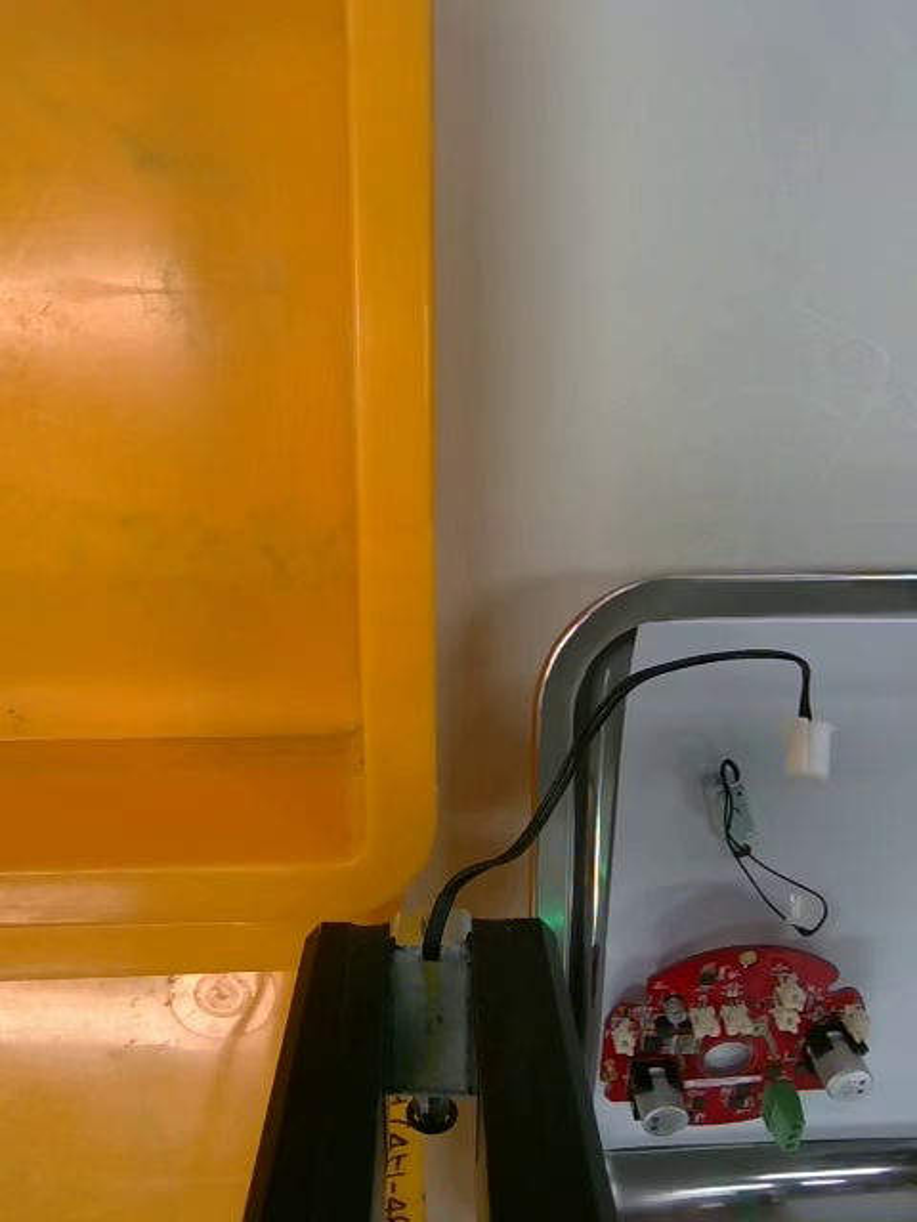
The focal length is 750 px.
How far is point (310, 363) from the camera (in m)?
0.213
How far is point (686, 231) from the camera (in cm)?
21.3
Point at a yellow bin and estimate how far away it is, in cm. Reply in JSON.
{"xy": [218, 520], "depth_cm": 22.2}
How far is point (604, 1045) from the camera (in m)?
0.257
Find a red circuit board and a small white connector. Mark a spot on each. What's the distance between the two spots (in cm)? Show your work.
Red circuit board: pixel (726, 982), depth ≈ 24.9 cm
Small white connector: pixel (810, 749), depth ≈ 24.6 cm
Offset across the image ≈ 8.3 cm
Depth offset = 24.9 - 24.6 = 0.3 cm
Straight-line distance = √(offset across the image² + depth offset²) = √(8.3² + 0.3²) = 8.3 cm
